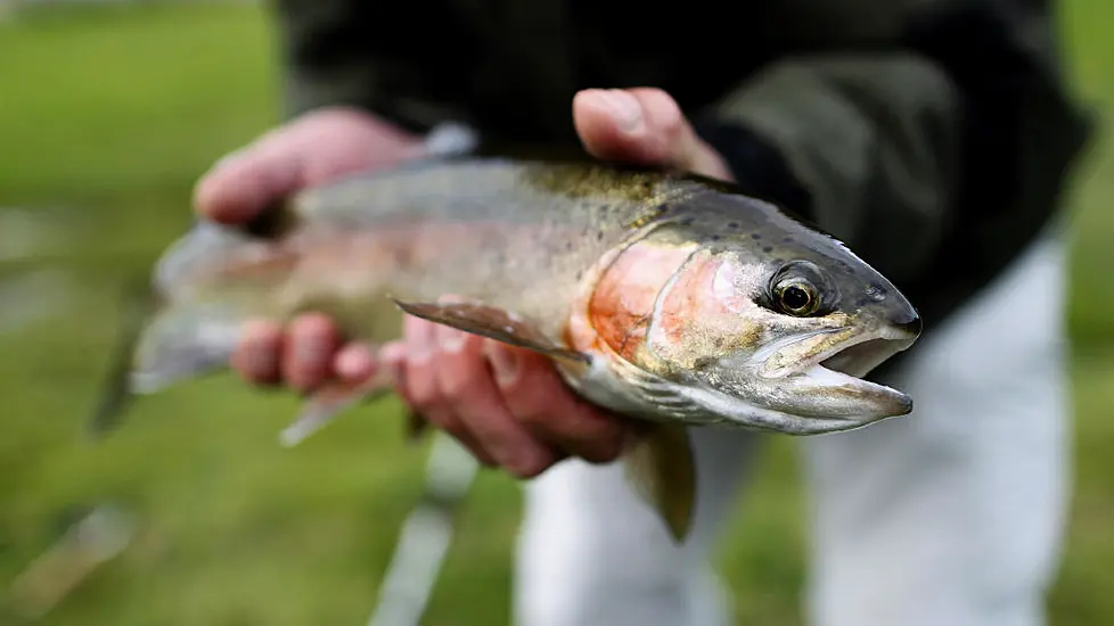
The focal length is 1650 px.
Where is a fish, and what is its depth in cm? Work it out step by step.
Position in the image: (555, 293)
Edge pixels: (156, 264), (919, 327)
Apparent size = sqrt((919 - 156)^2 + (327 - 264)^2) = 766 px
Physical size: about 38.0 cm
Depth = focal length * physical size / apparent size = 1650 * 38.0 / 766 = 81.9 cm
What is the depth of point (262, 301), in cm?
111.0
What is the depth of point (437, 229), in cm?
95.6
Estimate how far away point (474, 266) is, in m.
0.903
